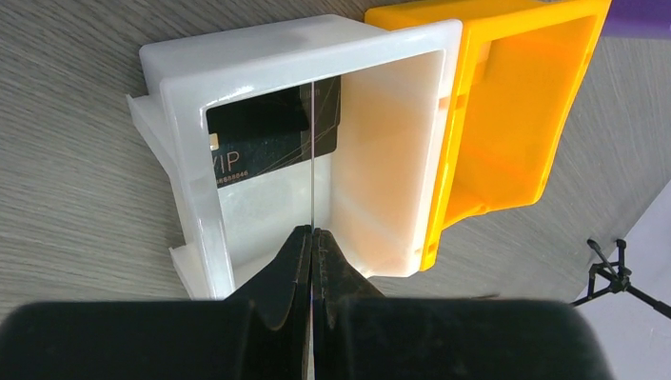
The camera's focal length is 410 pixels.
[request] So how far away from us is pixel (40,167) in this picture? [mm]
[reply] 168 mm.
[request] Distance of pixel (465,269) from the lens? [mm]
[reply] 484 mm.
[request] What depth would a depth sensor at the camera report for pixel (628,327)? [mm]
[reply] 879 mm.
